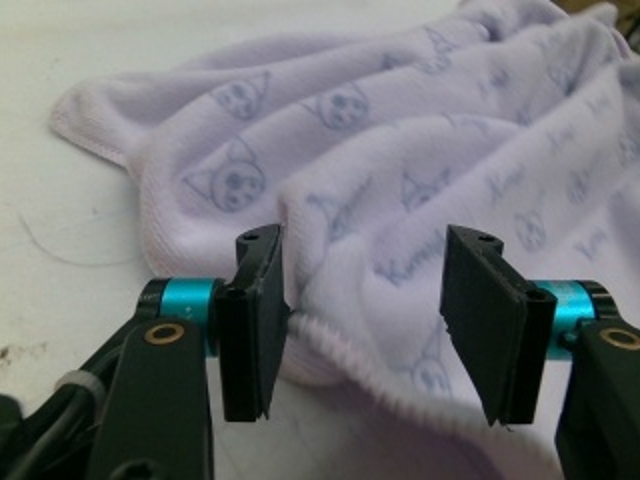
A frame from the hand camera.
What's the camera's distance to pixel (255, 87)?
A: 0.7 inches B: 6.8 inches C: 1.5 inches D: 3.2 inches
B
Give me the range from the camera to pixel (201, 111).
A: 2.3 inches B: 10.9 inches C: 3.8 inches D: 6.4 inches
D
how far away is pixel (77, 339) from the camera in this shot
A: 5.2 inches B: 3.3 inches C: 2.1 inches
A
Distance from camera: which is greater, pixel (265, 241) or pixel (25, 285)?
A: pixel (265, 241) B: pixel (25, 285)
B
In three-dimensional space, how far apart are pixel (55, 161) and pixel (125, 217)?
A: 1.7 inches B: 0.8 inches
A
